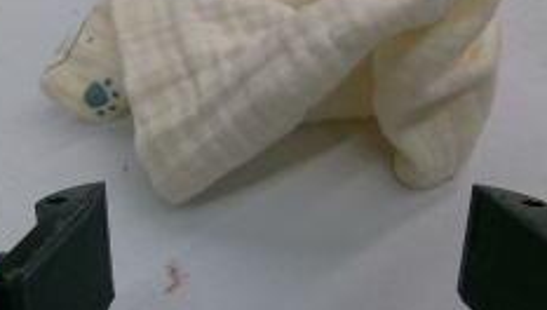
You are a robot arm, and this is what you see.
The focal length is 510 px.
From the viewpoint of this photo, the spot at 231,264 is 173mm away.
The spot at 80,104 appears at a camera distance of 207mm.
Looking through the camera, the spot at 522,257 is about 86mm away.
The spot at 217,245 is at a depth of 178mm.
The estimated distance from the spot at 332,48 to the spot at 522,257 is 83mm.
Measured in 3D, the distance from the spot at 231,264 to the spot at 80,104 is 94mm.
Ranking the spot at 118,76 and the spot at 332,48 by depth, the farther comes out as the spot at 118,76.
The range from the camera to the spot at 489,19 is 167mm.
